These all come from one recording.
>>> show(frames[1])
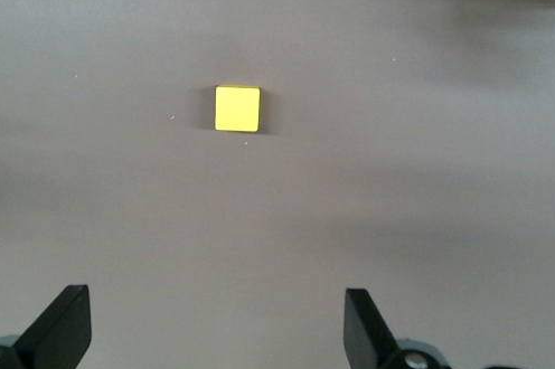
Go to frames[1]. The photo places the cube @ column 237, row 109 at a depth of 50.3cm.
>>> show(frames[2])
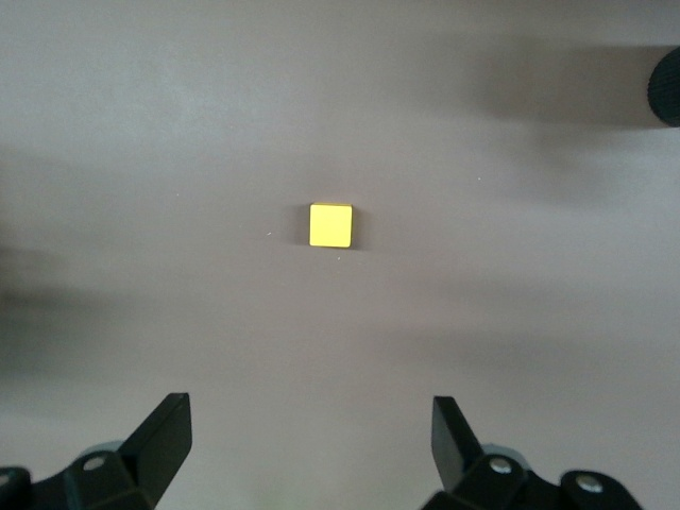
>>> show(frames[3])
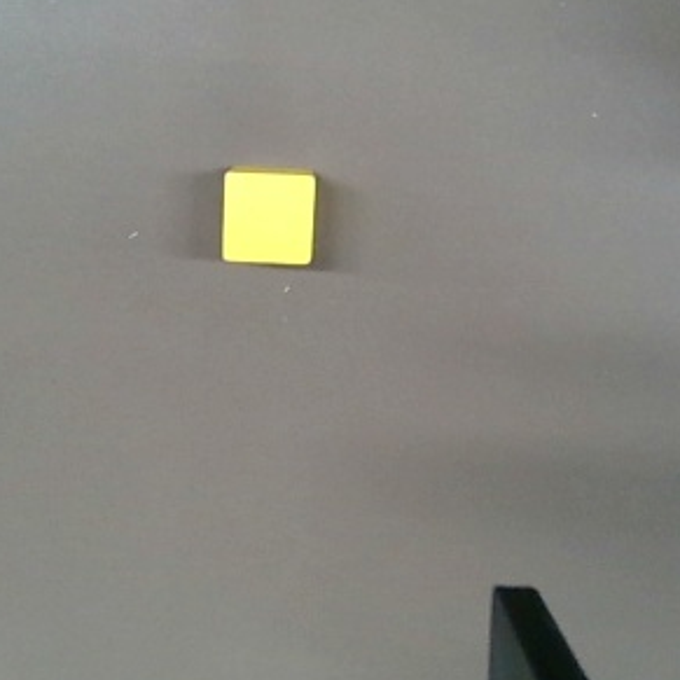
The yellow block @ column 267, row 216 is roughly 5.2cm across.
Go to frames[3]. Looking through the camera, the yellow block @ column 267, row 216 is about 50.5cm away.
